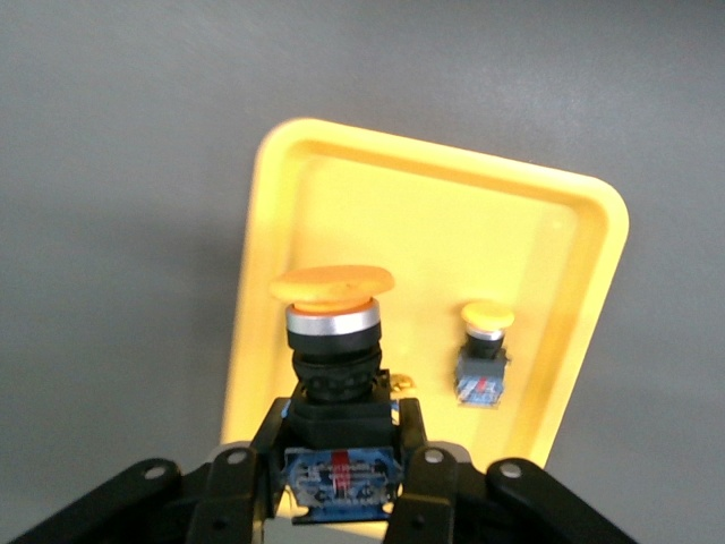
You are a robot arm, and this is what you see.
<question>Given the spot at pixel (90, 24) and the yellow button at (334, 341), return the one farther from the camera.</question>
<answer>the spot at pixel (90, 24)</answer>
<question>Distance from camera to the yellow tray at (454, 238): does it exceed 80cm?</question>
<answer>no</answer>
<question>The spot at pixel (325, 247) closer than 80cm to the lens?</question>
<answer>yes</answer>
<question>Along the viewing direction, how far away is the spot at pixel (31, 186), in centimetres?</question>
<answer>36.1cm</answer>
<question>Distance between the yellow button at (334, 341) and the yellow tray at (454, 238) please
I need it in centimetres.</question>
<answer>23.0cm</answer>
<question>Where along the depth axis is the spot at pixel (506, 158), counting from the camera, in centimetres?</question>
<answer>32.5cm</answer>
